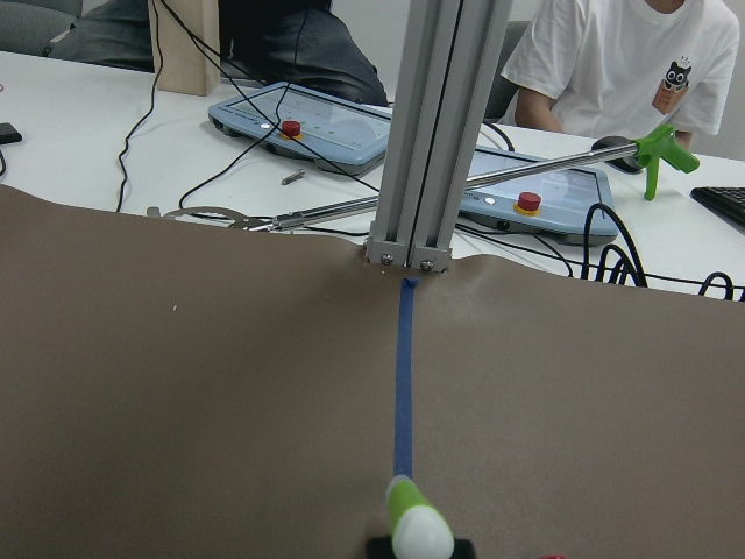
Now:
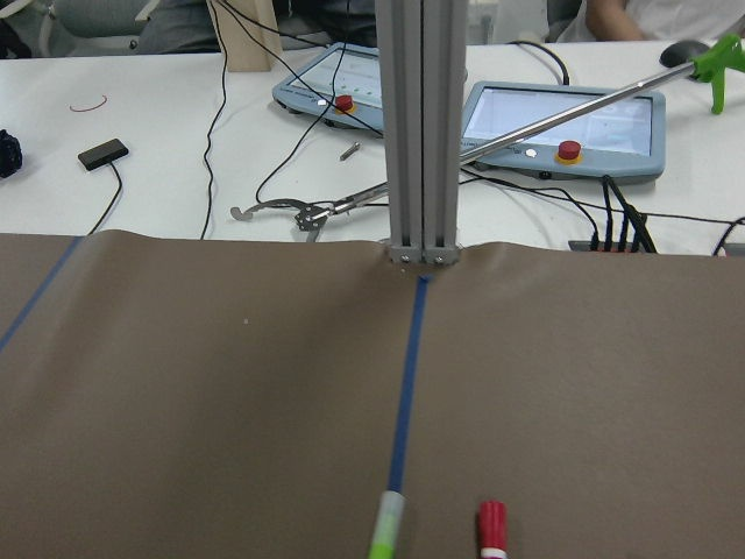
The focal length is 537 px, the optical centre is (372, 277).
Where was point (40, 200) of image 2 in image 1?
out of view
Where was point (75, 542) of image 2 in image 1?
out of view
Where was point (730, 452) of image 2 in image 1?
out of view
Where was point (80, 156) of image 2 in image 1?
out of view
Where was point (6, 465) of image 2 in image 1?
out of view
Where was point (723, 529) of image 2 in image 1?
out of view
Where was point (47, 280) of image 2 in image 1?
out of view
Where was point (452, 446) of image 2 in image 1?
out of view
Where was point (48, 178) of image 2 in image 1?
out of view
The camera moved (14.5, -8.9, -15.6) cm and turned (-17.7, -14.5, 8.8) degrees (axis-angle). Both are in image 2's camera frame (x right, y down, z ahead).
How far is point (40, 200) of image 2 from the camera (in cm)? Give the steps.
Match in image 1: out of view, so can't triangulate
Depth ≈ 83.2 cm
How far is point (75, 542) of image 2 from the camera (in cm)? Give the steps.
Match in image 1: out of view, so can't triangulate
Depth ≈ 40.6 cm
